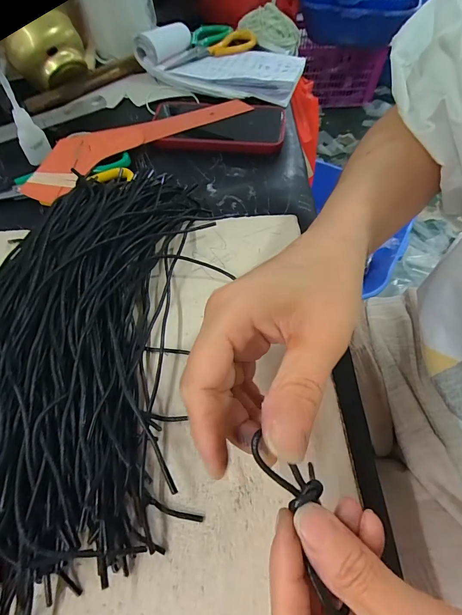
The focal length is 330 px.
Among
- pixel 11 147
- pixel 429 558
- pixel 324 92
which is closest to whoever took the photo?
pixel 429 558

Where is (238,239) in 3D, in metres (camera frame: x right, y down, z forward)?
(0.007, -0.061, 0.298)

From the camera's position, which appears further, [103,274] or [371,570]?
[103,274]

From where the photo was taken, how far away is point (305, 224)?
13.48 inches

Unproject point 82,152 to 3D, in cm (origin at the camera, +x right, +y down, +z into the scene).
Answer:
(-17.2, -18.0, 38.2)

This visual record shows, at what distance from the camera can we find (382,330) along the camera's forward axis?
14.42 inches

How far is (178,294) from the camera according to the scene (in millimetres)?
266

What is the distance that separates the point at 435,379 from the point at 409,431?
0.074 meters

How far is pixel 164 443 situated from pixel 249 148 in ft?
1.105

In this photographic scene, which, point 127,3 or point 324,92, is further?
point 324,92

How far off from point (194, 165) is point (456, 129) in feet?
0.863

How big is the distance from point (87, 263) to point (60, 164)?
207 millimetres

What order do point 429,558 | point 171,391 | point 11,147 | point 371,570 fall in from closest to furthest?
point 371,570, point 171,391, point 429,558, point 11,147

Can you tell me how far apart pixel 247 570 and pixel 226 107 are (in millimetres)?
473

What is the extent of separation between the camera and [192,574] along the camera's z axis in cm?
17.5

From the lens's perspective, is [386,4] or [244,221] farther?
[386,4]

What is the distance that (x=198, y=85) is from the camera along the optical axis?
46.0 cm

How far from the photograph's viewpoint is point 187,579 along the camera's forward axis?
173mm

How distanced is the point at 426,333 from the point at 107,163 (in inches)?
14.60

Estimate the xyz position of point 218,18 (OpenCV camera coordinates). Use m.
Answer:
(-0.055, -1.264, 1.433)

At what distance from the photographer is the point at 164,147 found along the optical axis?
39.7cm

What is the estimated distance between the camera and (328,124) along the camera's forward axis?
1.802 metres

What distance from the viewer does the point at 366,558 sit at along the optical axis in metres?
0.123
